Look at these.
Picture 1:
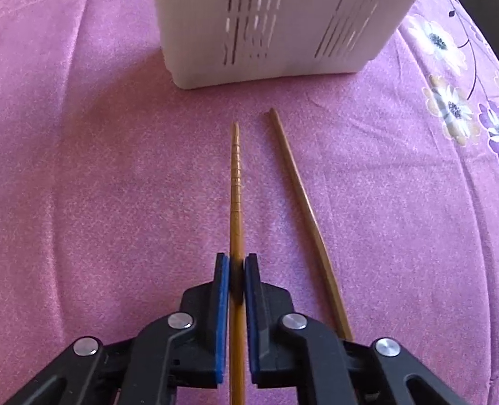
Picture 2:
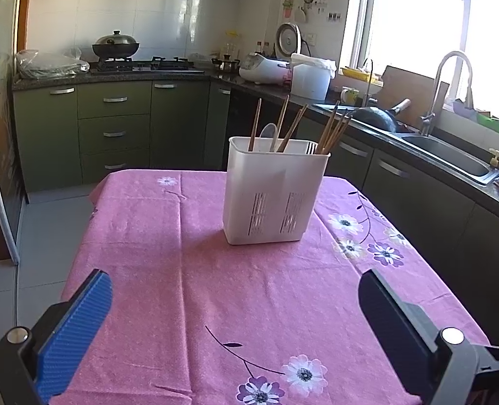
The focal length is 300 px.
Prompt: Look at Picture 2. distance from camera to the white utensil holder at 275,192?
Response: 42.7 centimetres

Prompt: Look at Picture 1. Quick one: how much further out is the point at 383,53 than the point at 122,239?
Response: 5.6 centimetres

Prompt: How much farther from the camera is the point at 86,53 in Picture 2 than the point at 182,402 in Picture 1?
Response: 160.2 centimetres

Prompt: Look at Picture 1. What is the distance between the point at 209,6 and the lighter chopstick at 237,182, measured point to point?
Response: 8.1 centimetres

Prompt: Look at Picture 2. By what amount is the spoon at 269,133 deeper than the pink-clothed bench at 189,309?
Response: 9.9 centimetres

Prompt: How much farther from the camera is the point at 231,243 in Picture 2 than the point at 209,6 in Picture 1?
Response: 35.4 centimetres

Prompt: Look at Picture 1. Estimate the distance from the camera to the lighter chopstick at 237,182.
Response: 14.3 centimetres

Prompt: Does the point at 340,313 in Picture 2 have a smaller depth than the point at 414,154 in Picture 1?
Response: no

